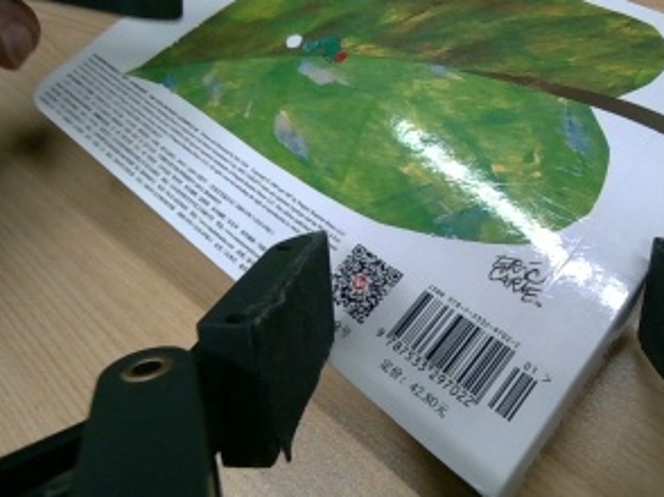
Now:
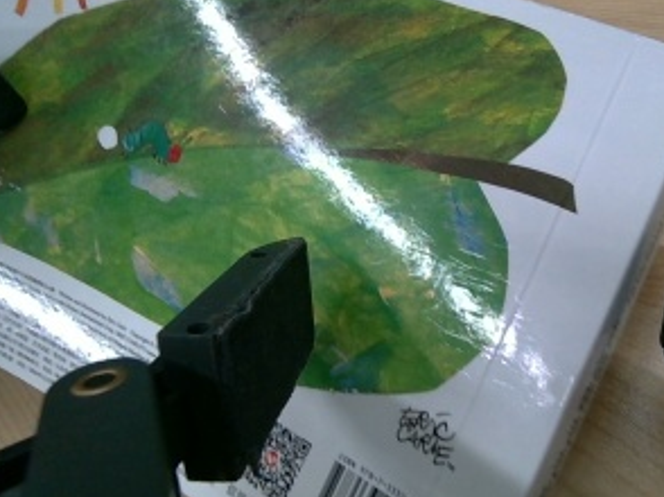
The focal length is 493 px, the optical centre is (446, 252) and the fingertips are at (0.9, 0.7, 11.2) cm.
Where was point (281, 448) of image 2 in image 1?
[371, 275]
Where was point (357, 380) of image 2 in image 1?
[458, 229]
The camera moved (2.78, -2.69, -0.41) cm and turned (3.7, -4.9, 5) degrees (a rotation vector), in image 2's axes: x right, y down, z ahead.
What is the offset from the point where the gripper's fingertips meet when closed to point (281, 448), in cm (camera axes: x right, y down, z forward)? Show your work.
Same point in image 1: (371, 275)
Lens distortion: small
Corrected for the turn = (371, 275) rotated by (-3.7, 4.9, -5) degrees = (417, 311)
Shift in y = 311 − 448 = -137 px
Pixels from centre = 311 − 252 = 59 px
Depth = (focal length × move down − pixels from centre × move ahead) / shift = (493 × (-2.69) − 59 × (-0.41)) / (-137) = (-1326.17 − (-24.19)) / (-137) = -1301.98 / (-137) = 9.5 cm
Right of the camera = (x − centre x) × depth / focal length = (281 − 446) × 9.5 / 493 = -3.2 cm
Down from the camera = (y − centre y) × depth / focal length = (448 − 252) × 9.5 / 493 = 3.8 cm
From the fingertips = (right, down, depth) − fingertips = (-3.2, 3.8, 9.5) − (0.9, 0.7, 11.2) = (-4.1, 3.1, -1.7) cm
Between the fingers? no
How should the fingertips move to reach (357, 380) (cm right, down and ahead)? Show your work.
Same point in image 1: (458, 229)
Lens distortion: small
Corrected for the turn = (458, 229) rotated by (-3.7, 4.9, -5) degrees = (500, 258)
Shift in x = 500 − 357 = 143 px
Pixels from centre = 500 − 446 = 54 px
Depth = (focal length × move right − pixels from centre × move ahead) / shift = (493 × 2.78 − 54 × (-0.41)) / 143 = (1370.54 − (-22.14)) / 143 = 1392.68 / 143 = 9.7 cm
Right of the camera = (x − centre x) × depth / focal length = (357 − 446) × 9.7 / 493 = -1.8 cm
Down from the camera = (y − centre y) × depth / focal length = (380 − 252) × 9.7 / 493 = 2.5 cm
From the fingertips = (right, down, depth) − fingertips = (-1.8, 2.5, 9.7) − (0.9, 0.7, 11.2) = (-2.7, 1.8, -1.5) cm
Between the fingers? maybe
